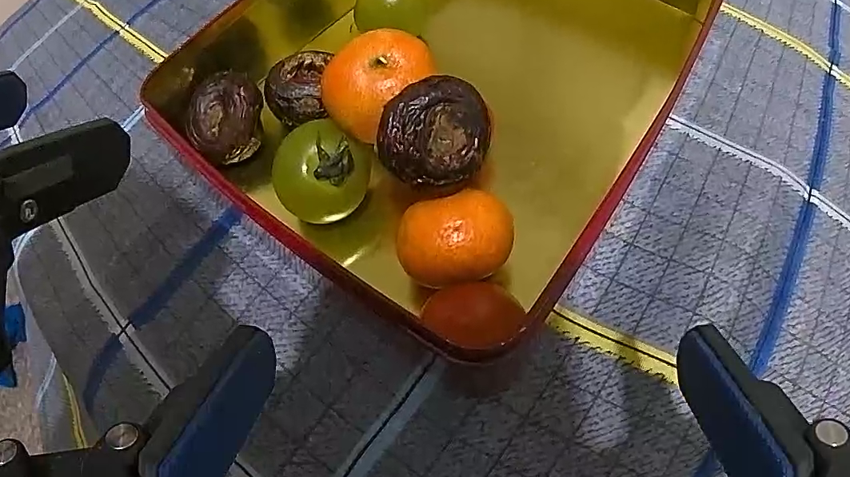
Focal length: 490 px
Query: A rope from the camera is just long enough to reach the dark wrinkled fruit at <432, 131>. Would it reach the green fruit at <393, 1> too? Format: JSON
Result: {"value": "no"}
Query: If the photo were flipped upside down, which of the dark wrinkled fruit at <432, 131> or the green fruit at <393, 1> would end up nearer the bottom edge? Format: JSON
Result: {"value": "the green fruit"}
